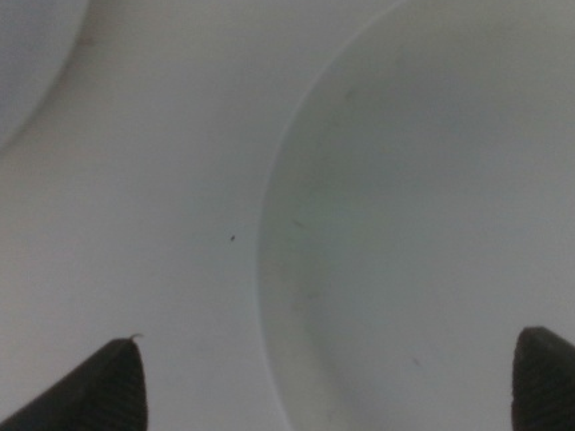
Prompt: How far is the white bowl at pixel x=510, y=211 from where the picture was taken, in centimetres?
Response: about 18.6 cm

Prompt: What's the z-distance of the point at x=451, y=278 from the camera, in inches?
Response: about 7.2 in

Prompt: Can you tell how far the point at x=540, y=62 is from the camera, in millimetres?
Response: about 193 mm

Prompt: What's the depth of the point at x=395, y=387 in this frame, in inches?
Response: about 6.9 in

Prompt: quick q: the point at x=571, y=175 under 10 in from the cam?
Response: yes

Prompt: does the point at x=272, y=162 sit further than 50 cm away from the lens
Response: no

